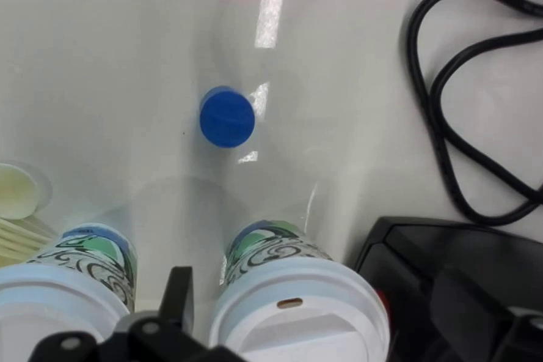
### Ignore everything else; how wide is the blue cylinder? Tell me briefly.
3.0 cm

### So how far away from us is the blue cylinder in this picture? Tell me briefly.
Depth: 23.7 cm.

